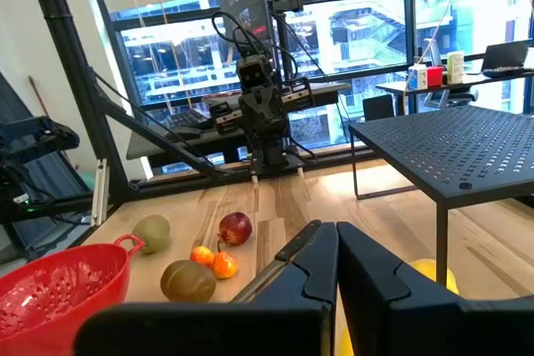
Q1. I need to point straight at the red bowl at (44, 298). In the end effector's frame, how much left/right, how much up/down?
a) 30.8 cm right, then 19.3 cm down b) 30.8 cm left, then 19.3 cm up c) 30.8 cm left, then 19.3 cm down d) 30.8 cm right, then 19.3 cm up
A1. c) 30.8 cm left, then 19.3 cm down

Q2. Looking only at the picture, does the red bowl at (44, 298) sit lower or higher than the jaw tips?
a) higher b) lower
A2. b) lower

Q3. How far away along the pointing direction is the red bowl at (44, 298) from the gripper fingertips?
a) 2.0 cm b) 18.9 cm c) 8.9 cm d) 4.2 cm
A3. b) 18.9 cm

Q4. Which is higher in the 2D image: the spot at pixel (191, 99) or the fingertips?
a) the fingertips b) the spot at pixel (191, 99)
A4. b) the spot at pixel (191, 99)

